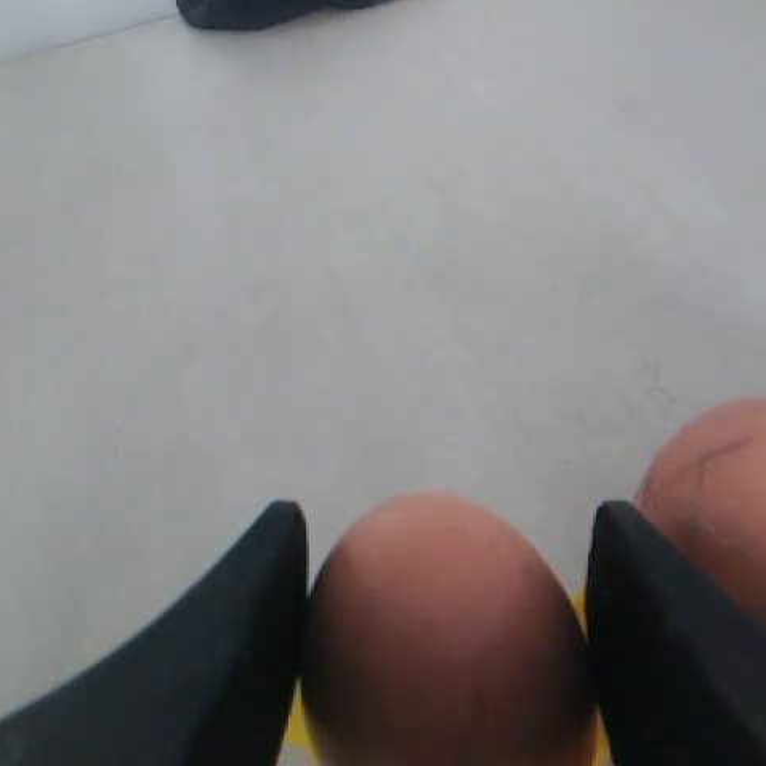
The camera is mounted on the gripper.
Operator: What distance is the brown egg seen at (446,640) from the robot's fingertips, in cm?
Robot: 2.1 centimetres
